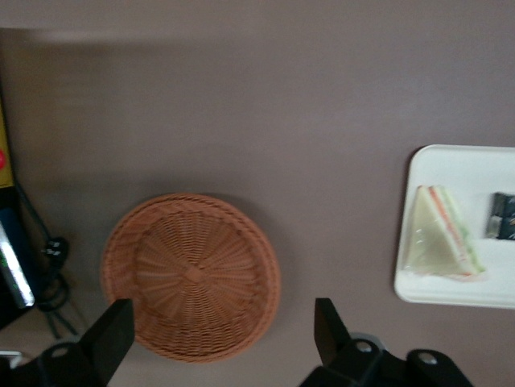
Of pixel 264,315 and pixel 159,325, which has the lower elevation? pixel 159,325
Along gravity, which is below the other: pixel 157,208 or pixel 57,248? pixel 57,248
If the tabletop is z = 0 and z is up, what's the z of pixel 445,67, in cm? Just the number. 0.0
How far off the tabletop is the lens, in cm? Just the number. 51.7
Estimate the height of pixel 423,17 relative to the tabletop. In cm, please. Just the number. 0.0
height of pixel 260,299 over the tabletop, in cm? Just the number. 3.8
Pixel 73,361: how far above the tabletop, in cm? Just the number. 43.8
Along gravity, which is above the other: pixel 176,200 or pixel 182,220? pixel 176,200
